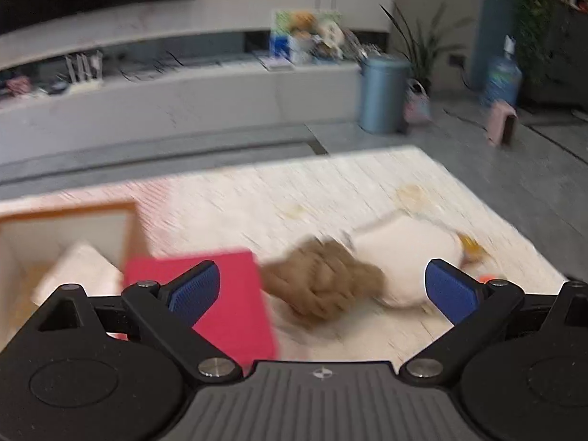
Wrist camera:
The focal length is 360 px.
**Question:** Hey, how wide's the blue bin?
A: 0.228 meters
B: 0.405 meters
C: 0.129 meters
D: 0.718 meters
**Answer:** A: 0.228 meters

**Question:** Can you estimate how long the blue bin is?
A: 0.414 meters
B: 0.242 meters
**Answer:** A: 0.414 meters

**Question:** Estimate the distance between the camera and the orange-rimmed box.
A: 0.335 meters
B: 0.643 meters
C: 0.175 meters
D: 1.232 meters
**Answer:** A: 0.335 meters

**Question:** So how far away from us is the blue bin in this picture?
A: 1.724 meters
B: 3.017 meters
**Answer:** A: 1.724 meters

